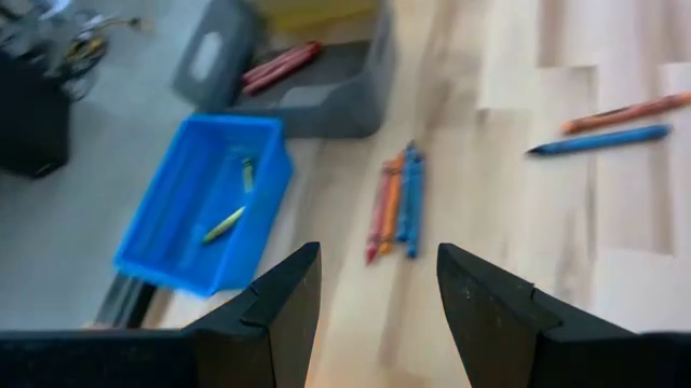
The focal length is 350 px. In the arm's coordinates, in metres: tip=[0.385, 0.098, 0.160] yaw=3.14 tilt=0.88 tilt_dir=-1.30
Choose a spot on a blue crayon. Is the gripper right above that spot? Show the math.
Blue crayon: at (418, 166)
Going straight down, the gripper lands at: (436, 326)
Error right in the picture: about 0.001 m
Error up in the picture: about 0.126 m
Picture right, in the arm's axes = (cos(yaw), sin(yaw)) = (cos(3.14), sin(3.14)) = (-1.000, 0.002)
Picture up, in the arm's axes = (-sin(yaw), cos(yaw)) = (-0.002, -1.000)
Move = error right * picture right + error up * picture up = 0.001 * (-1.000, 0.002) + 0.126 * (-0.002, -1.000) = (-0.001, -0.126) m
New position = tip + move = (0.385, 0.098) + (-0.001, -0.126) = (0.384, -0.028) m
Distance to move = sqrt((-0.001)^2 + (-0.126)^2) = 0.126 m
Lined up (within 0.02 m)? 0.126 >= 0.02, so no
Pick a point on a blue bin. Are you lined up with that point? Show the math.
Blue bin: at (195, 195)
Going straight down, the gripper lands at: (436, 326)
Error right in the picture: about -0.218 m
Error up in the picture: about 0.132 m
Picture right, in the arm's axes = (cos(yaw), sin(yaw)) = (cos(3.14), sin(3.14)) = (-1.000, 0.002)
Picture up, in the arm's axes = (-sin(yaw), cos(yaw)) = (-0.002, -1.000)
Move = error right * picture right + error up * picture up = -0.218 * (-1.000, 0.002) + 0.132 * (-0.002, -1.000) = (0.218, -0.132) m
New position = tip + move = (0.385, 0.098) + (0.218, -0.132) = (0.603, -0.034) m
Distance to move = sqrt(0.218^2 + (-0.132)^2) = 0.255 m
Lined up (within 0.02 m)? 0.255 >= 0.02, so no
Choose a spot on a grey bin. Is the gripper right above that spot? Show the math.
Grey bin: at (329, 98)
Going straight down, the gripper lands at: (436, 326)
Error right in the picture: about -0.055 m
Error up in the picture: about 0.163 m
Picture right, in the arm's axes = (cos(yaw), sin(yaw)) = (cos(3.14), sin(3.14)) = (-1.000, 0.002)
Picture up, in the arm's axes = (-sin(yaw), cos(yaw)) = (-0.002, -1.000)
Move = error right * picture right + error up * picture up = -0.055 * (-1.000, 0.002) + 0.163 * (-0.002, -1.000) = (0.055, -0.163) m
New position = tip + move = (0.385, 0.098) + (0.055, -0.163) = (0.440, -0.065) m
Distance to move = sqrt(0.055^2 + (-0.163)^2) = 0.172 m
Lined up (within 0.02 m)? 0.172 >= 0.02, so no
